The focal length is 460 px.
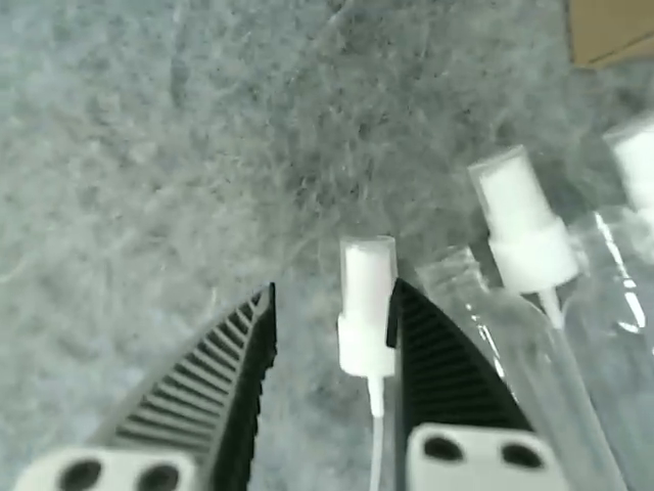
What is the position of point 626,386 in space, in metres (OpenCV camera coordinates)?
(0.103, 0.047, 0.158)

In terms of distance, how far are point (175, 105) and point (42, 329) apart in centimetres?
9.9

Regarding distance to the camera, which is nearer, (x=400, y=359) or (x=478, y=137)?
(x=400, y=359)

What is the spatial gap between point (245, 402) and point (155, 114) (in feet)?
0.374

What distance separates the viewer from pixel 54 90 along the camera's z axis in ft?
0.547

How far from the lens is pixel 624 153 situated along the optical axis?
14.7 centimetres

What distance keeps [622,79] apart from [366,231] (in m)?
0.098

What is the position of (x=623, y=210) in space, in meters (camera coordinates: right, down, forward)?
(0.099, -0.013, 0.154)

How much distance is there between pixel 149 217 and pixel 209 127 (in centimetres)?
3.9

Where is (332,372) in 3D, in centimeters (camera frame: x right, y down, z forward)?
(0.3, 4.5, 16.8)

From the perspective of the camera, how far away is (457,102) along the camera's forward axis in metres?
0.157

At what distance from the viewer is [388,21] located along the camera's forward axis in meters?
0.156

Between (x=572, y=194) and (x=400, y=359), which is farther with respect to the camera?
(x=572, y=194)

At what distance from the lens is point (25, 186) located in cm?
17.2

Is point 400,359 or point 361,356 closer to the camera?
point 400,359

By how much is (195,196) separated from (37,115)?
6.6 centimetres

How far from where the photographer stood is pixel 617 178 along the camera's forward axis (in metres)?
0.154

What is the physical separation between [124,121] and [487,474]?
158 millimetres

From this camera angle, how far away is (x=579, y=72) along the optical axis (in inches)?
5.98

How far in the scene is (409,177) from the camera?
160 mm

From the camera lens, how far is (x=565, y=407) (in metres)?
0.163
